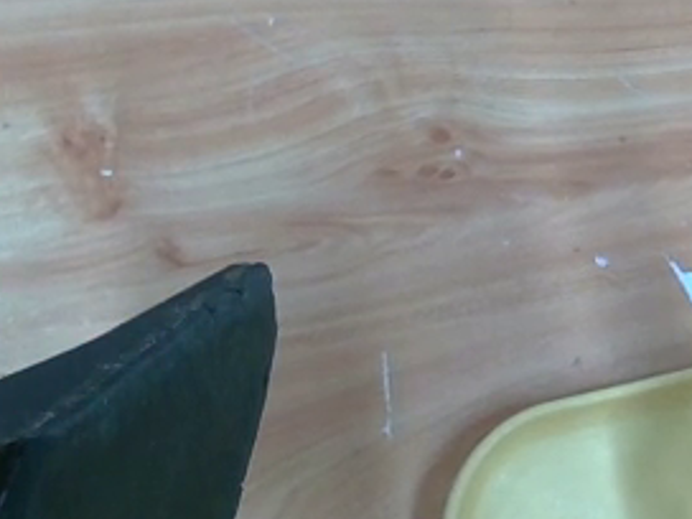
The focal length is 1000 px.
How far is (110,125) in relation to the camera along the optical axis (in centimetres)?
27.1

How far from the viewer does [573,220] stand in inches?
10.97

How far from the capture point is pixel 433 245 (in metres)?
0.274

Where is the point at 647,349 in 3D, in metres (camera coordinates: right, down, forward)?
(0.085, 0.026, 0.275)

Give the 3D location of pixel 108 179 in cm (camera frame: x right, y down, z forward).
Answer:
(-5.9, -2.1, 26.9)

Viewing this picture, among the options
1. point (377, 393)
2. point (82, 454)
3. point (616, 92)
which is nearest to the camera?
point (82, 454)

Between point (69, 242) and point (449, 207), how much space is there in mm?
97

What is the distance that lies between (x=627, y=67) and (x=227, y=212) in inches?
4.88

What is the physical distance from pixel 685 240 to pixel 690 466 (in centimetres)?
6.5

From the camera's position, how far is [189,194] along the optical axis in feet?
0.885

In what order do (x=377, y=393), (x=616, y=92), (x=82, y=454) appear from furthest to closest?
(x=616, y=92), (x=377, y=393), (x=82, y=454)

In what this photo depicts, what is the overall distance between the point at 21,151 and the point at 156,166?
3.2 centimetres

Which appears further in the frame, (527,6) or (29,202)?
(527,6)

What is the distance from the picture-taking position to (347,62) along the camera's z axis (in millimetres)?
280

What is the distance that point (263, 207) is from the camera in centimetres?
27.1

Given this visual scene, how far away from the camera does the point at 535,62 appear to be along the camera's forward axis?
286mm

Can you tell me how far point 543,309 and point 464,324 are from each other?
0.075ft

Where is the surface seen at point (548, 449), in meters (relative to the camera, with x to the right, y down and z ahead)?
(0.054, 0.050, 0.264)

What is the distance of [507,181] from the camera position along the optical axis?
279 mm

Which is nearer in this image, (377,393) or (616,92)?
(377,393)

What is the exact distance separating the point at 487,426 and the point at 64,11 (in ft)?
0.511

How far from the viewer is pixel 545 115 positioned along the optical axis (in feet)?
0.929
